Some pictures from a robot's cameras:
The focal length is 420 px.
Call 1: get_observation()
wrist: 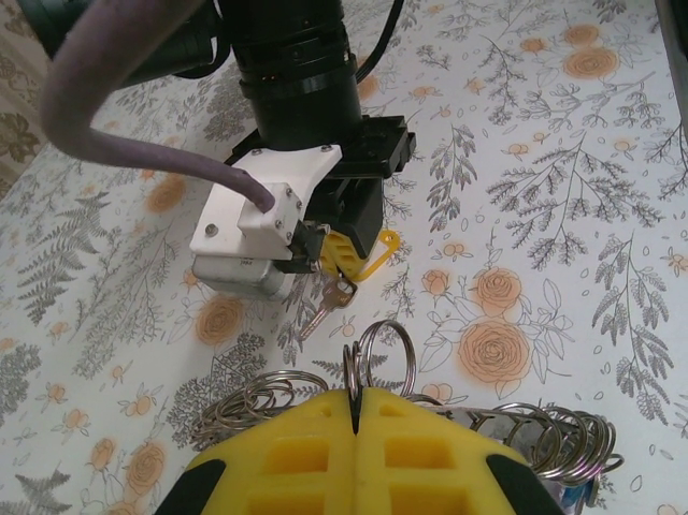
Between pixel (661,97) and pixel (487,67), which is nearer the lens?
pixel (661,97)
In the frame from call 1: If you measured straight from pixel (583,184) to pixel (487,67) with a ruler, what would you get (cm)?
15.8
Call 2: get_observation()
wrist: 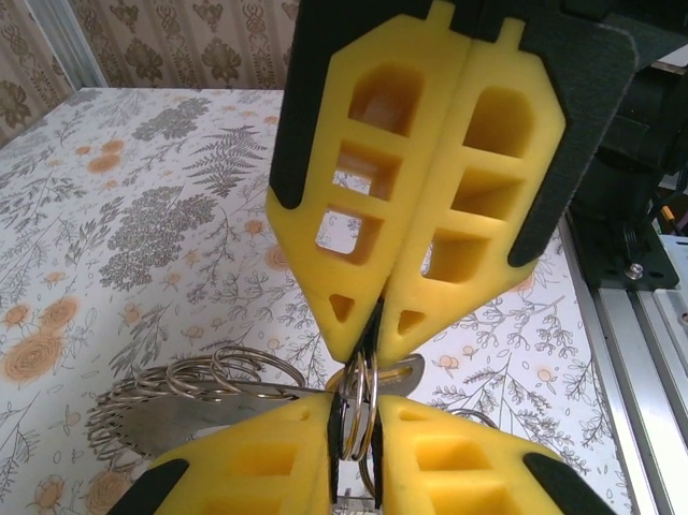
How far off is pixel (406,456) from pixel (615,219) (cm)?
39.9
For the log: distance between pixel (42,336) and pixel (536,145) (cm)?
40.8
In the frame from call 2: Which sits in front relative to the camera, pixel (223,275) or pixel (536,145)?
pixel (536,145)
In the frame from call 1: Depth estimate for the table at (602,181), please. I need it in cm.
27.8
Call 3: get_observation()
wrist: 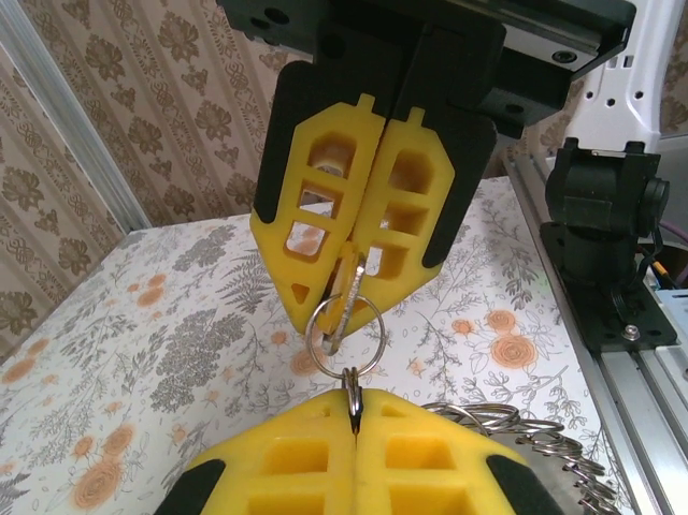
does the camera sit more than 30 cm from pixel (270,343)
yes
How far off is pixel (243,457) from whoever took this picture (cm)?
6.5
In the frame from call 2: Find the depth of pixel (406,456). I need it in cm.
6.4
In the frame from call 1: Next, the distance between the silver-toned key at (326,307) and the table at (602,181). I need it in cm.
20.5
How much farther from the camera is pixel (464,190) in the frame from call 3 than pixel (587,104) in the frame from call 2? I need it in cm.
3.8
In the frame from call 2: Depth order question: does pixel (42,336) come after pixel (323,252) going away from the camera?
yes
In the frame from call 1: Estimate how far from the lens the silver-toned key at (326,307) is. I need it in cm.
29.1
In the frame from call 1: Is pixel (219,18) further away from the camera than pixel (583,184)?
no
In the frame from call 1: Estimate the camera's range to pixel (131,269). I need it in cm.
37.4
